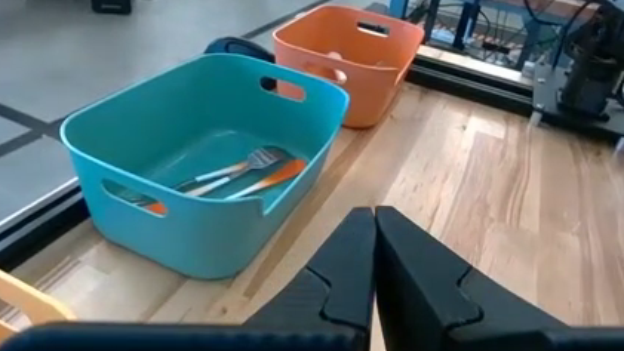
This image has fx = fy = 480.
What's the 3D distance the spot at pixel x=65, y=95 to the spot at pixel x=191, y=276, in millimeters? roughly 2240 millimeters
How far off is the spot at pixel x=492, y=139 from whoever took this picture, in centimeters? roughly 55.1 centimeters
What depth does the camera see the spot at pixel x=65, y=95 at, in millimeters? roughly 2244 millimeters
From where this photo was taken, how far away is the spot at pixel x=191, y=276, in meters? roughly 0.319 meters
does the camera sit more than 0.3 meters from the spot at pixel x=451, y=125 yes
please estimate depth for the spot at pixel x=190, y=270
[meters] roughly 0.315 meters
